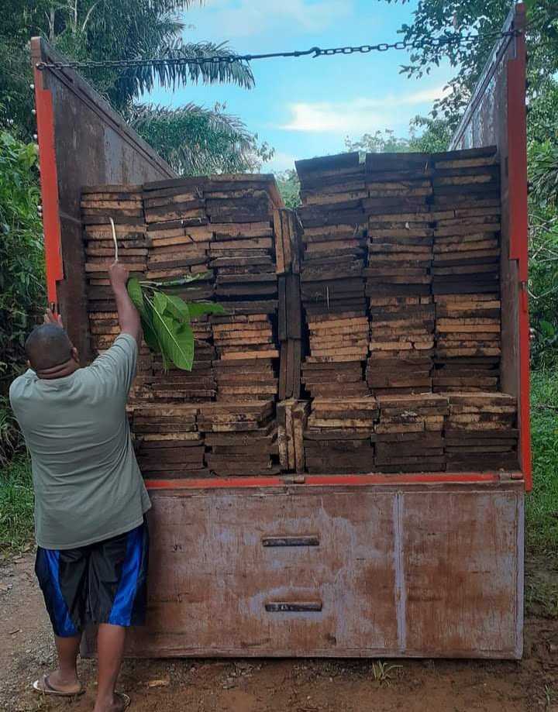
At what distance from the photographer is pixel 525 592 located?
3.84 m

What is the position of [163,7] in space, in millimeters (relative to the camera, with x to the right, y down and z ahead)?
(-2708, -8151, 13859)

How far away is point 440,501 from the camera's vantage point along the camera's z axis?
2881mm

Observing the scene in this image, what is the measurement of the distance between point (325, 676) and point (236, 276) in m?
2.14

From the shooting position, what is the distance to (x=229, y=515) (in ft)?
9.80

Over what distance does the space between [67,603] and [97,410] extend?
3.16 feet

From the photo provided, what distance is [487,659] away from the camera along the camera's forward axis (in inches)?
119

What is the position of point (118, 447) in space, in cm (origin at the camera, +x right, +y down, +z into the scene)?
(-75, 43, 276)

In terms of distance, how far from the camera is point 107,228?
10.9 feet

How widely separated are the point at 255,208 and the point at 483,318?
4.51 ft

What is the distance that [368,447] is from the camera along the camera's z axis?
2998mm

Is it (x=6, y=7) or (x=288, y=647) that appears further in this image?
(x=6, y=7)

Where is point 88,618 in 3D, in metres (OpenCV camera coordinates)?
(-0.91, 1.26, 2.85)

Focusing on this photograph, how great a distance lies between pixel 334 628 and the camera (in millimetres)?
2984

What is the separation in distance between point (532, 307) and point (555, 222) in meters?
1.25

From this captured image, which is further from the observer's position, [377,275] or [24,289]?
[24,289]

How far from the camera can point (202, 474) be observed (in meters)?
3.08

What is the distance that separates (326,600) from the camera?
297 centimetres

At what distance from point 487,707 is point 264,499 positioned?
4.62 ft

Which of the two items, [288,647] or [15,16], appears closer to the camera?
[288,647]

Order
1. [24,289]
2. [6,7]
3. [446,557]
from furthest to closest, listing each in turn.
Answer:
[6,7]
[24,289]
[446,557]

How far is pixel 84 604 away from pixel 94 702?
51 centimetres

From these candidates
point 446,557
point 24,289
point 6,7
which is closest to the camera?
point 446,557
